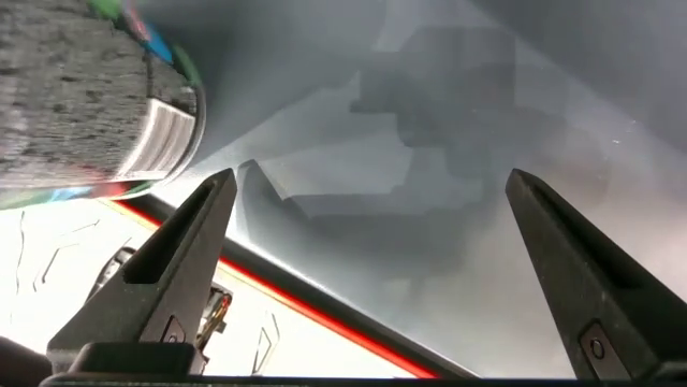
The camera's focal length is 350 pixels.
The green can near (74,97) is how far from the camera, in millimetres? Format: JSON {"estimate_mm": 74}
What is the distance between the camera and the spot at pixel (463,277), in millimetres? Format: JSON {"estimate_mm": 156}
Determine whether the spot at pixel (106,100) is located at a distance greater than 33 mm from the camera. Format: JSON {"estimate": true}
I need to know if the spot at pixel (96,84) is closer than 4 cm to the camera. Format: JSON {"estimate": false}
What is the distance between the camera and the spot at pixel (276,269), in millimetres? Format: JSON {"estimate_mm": 150}
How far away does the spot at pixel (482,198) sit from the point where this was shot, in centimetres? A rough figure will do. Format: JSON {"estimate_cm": 16}
